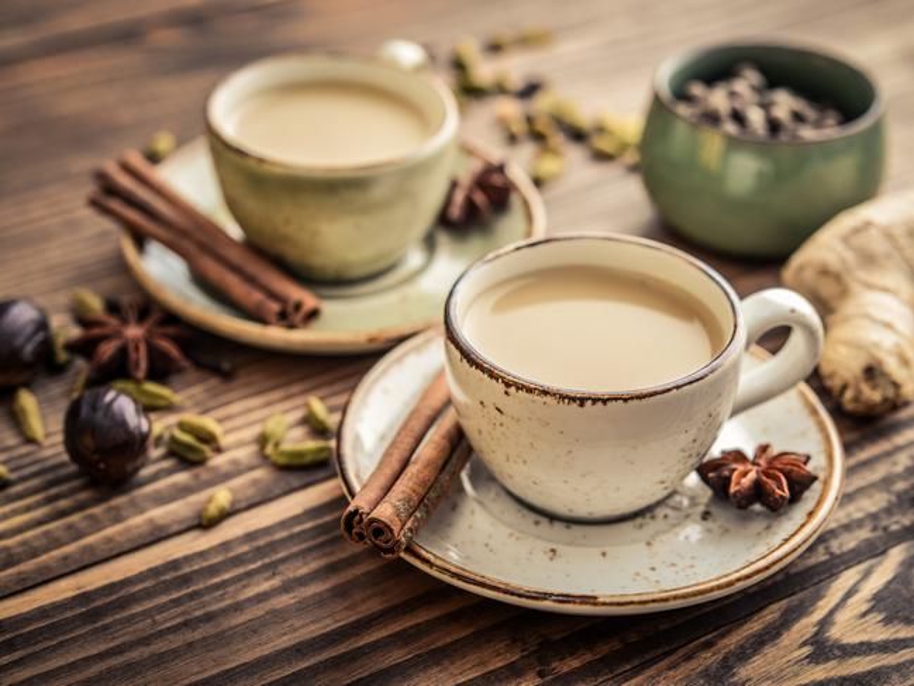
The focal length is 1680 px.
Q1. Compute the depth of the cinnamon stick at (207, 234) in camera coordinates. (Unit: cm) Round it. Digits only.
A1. 63

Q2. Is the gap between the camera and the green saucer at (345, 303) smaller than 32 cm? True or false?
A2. False.

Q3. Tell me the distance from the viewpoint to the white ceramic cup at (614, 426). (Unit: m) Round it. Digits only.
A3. 0.48

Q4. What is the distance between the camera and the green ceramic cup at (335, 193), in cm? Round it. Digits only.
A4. 60

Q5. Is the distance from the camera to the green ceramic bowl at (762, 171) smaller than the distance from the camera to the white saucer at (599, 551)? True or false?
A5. False.

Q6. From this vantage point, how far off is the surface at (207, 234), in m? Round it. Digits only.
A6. 0.63

